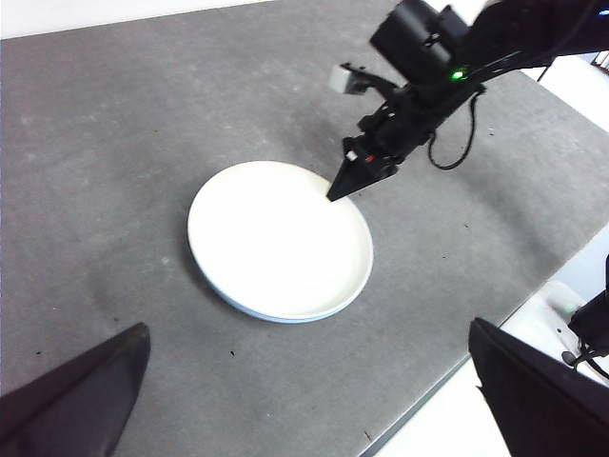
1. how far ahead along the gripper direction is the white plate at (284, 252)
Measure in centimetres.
About 36.3 centimetres
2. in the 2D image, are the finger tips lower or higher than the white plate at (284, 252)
Lower
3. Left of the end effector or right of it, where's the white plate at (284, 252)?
Left
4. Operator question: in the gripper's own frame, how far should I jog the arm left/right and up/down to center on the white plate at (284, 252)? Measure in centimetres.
3.4 centimetres left; 13.4 centimetres down
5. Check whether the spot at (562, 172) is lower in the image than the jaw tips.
No
